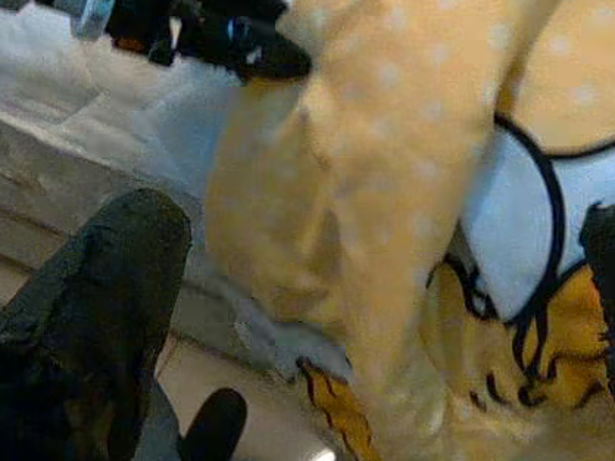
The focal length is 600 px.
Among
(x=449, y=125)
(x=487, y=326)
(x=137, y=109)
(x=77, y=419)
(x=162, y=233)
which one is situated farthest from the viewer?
(x=137, y=109)

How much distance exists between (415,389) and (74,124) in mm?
308

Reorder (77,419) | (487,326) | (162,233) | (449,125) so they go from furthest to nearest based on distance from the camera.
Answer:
(487,326) → (449,125) → (162,233) → (77,419)

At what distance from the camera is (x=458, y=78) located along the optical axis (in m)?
0.262

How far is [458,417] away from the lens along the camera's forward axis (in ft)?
1.178

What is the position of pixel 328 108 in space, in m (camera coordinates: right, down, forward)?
(0.011, -0.063, 0.304)

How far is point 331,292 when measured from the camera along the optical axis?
1.262 feet

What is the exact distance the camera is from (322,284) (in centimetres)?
38.5

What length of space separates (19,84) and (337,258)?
0.940 feet

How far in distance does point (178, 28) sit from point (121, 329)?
9.28 inches

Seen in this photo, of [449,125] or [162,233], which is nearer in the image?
[162,233]

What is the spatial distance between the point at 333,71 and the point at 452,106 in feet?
0.234

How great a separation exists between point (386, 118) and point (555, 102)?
0.078m

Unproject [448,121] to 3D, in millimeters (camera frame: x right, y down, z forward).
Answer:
(64, -49, 264)

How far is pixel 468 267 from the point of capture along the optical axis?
31.5cm

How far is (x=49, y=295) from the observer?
0.230 ft

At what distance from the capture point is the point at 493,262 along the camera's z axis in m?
0.288

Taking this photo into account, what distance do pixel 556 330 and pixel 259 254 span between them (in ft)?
0.614

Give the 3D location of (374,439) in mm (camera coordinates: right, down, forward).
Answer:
(41, 124, 368)

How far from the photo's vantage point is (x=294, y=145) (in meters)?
0.323

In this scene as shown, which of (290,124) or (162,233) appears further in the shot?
(290,124)

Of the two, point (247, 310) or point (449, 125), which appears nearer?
point (449, 125)

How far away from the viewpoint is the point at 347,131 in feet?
0.980
